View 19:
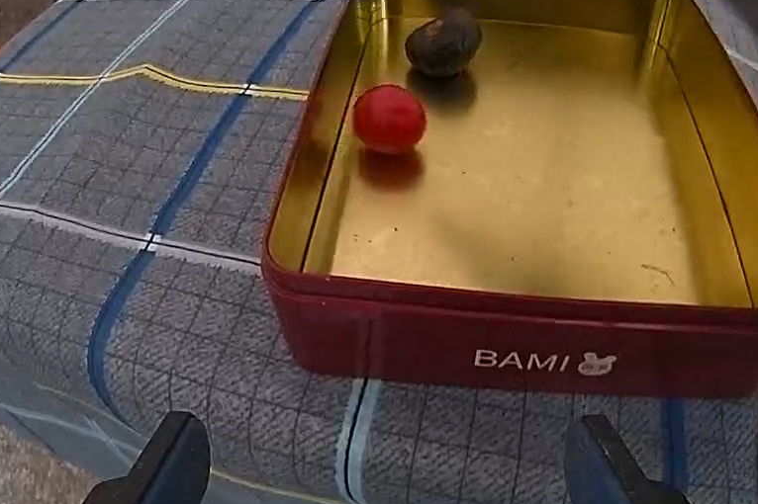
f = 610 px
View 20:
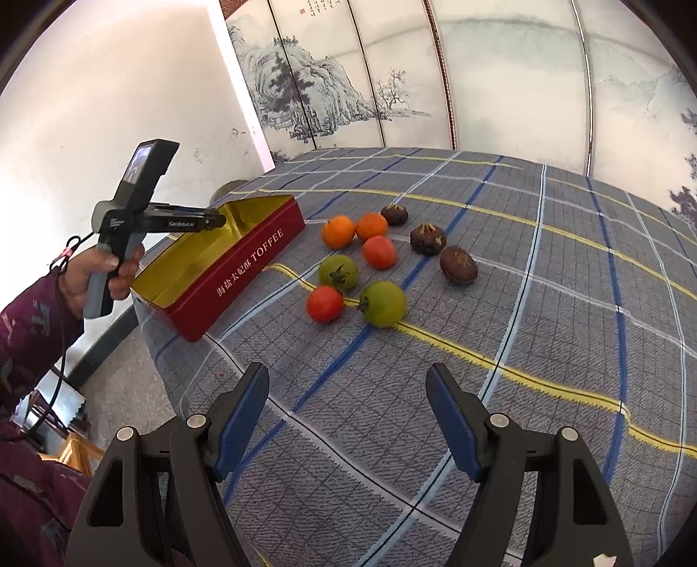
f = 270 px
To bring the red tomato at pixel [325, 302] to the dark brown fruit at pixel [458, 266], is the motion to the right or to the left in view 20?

Right.

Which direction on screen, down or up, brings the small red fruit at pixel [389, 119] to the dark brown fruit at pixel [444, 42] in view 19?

Up.

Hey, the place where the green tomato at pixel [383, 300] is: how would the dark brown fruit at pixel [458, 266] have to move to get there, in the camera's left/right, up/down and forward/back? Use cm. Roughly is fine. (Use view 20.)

Left: 7 centimetres, down: 3 centimetres, back: 2 centimetres.

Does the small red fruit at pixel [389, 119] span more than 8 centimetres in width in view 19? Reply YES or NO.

NO.

